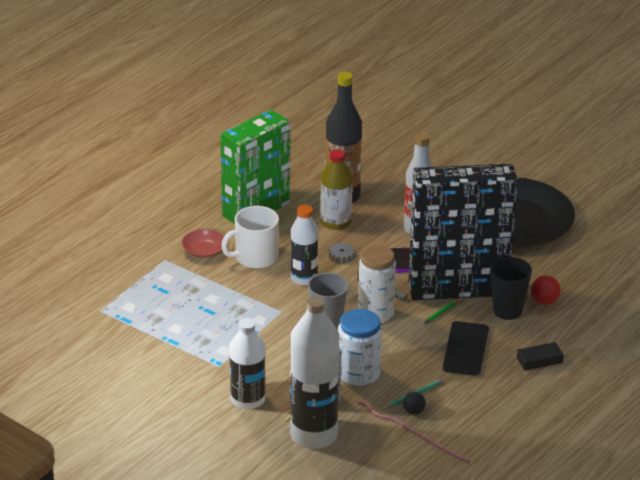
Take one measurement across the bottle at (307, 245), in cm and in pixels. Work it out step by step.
Physical span ≈ 5.2 cm
Opposite edges: (291, 245), (317, 245)
Span in the image = 317 - 291 = 26 px
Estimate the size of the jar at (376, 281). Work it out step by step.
Physical span ≈ 13.6 cm
Opposite edges: (376, 313), (378, 245)
Span in the image = √((378 - 376)² + (313 - 245)²) = 68 px
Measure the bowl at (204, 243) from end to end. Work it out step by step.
Physical span ≈ 8.1 cm
Opposite edges: (182, 243), (221, 243)
Span in the image = 221 - 182 = 39 px
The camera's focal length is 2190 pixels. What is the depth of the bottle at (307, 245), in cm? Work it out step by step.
Distance = focal length · physical span / span in the image = 2190 · 5.2 / 26 = 438.0 cm
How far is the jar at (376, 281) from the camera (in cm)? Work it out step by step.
Distance = focal length · physical span / span in the image = 2190 · 13.6 / 68 = 438.0 cm
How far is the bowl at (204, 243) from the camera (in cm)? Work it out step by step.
Distance = focal length · physical span / span in the image = 2190 · 8.1 / 39 = 454.8 cm
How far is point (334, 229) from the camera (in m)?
4.60
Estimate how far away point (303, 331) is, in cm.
391.4
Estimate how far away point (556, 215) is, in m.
4.64
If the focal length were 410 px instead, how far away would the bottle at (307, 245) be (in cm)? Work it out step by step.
Distance = focal length · physical span / span in the image = 410 · 5.2 / 26 = 82.0 cm
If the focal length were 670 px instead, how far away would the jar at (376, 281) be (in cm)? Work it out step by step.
Distance = focal length · physical span / span in the image = 670 · 13.6 / 68 = 134.0 cm
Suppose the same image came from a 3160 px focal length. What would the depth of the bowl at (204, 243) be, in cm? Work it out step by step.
Distance = focal length · physical span / span in the image = 3160 · 8.1 / 39 = 656.3 cm
